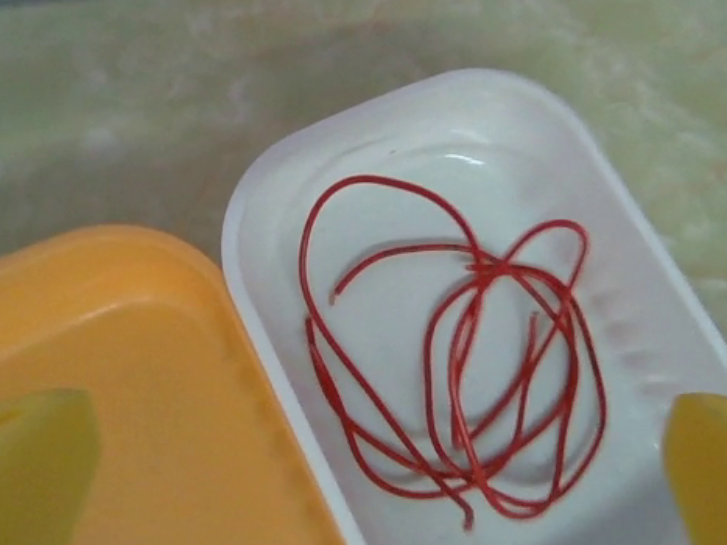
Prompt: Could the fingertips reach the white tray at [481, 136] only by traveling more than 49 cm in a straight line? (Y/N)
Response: N.

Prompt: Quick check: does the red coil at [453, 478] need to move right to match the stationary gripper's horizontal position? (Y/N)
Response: N.

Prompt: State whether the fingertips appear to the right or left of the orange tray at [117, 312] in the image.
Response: right

